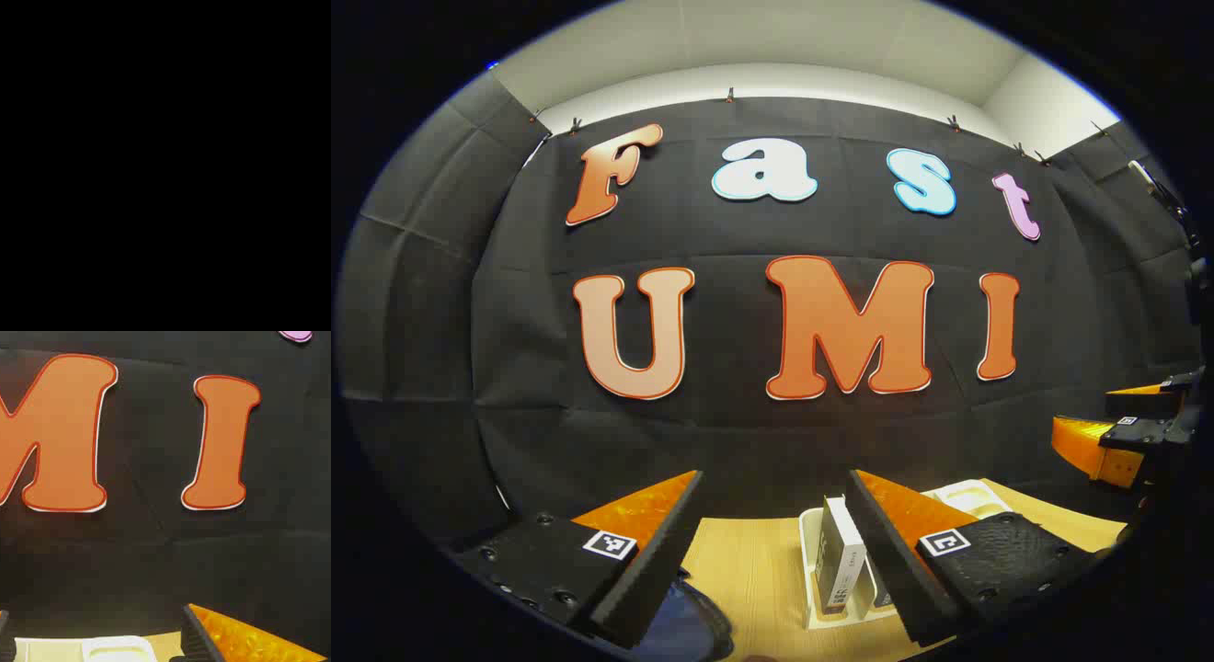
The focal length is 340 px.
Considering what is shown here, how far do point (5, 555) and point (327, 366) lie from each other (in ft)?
2.83

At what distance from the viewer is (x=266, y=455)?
672 mm

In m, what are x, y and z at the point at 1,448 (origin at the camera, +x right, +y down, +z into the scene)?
(-0.268, -0.088, 0.490)

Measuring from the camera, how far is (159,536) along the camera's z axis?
2.109 ft

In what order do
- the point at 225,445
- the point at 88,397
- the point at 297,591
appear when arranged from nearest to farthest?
the point at 88,397, the point at 225,445, the point at 297,591

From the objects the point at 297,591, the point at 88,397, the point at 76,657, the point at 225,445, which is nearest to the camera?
the point at 76,657

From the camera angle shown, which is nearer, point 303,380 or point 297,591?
point 303,380

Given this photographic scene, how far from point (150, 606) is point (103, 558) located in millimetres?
183

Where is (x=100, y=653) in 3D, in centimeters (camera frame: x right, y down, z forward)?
(-8.0, 26.4, 43.0)

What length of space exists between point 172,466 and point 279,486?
0.27 m

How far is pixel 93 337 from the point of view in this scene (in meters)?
0.50

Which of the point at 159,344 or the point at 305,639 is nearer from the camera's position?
the point at 159,344

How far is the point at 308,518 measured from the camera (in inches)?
29.92

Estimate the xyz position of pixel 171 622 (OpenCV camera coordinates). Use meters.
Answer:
(0.030, 0.336, 0.732)

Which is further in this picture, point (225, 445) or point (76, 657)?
point (225, 445)

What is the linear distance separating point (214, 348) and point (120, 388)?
213 millimetres

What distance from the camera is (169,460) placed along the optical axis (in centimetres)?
59.9

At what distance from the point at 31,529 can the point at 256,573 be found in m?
0.53

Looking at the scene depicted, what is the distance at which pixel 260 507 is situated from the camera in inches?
27.67

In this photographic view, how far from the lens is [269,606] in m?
0.81

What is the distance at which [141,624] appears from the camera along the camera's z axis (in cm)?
70.9

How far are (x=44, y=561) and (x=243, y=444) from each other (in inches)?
18.35

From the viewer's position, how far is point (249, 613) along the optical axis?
79.7cm
